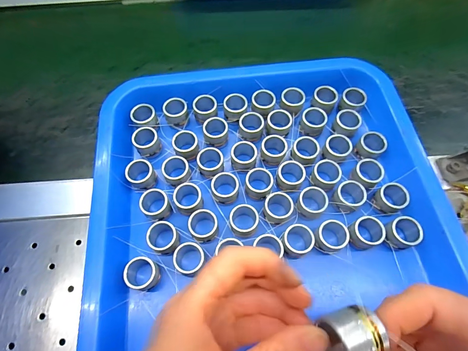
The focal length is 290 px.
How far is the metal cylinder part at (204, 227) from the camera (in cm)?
25.3
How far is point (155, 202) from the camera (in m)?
0.252
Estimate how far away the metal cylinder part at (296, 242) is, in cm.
24.7
